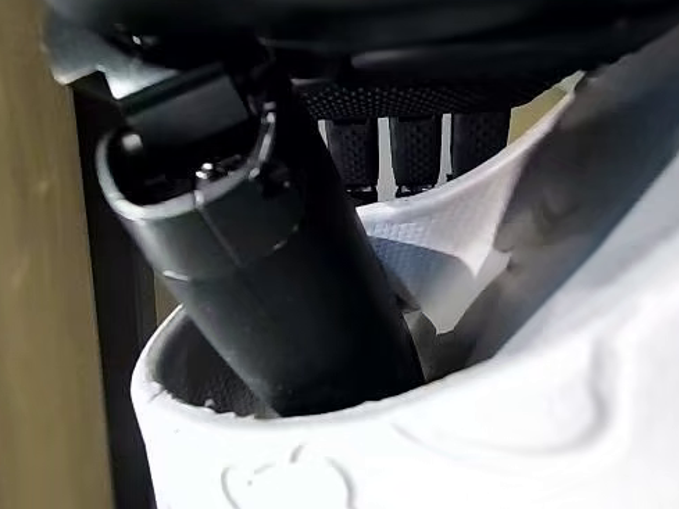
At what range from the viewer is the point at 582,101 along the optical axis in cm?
8.3

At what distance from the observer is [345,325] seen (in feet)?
0.231

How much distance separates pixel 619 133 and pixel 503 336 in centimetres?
4.6

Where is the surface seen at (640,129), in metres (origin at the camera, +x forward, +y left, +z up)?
(0.072, -0.055, 0.023)

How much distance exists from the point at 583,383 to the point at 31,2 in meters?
0.209

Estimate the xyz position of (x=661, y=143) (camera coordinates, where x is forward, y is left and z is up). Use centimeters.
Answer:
(6.8, -5.5, 1.9)

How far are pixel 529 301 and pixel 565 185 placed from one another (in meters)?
0.025

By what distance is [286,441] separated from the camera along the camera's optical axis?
0.212 ft

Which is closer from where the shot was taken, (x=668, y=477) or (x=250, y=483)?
(x=668, y=477)

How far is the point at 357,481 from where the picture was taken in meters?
0.062

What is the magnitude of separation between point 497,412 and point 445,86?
5.1 cm

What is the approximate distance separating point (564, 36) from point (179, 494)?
0.309 feet

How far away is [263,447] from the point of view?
67 millimetres

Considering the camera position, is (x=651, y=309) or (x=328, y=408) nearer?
(x=651, y=309)

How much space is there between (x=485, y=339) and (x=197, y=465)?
6.1 centimetres

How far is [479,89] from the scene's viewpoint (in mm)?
70

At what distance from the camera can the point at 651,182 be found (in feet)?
0.216

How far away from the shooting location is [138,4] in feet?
0.151

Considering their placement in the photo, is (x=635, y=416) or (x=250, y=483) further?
(x=250, y=483)

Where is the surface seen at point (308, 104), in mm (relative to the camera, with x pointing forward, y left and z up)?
(71, 5, 26)

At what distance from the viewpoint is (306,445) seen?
64 millimetres
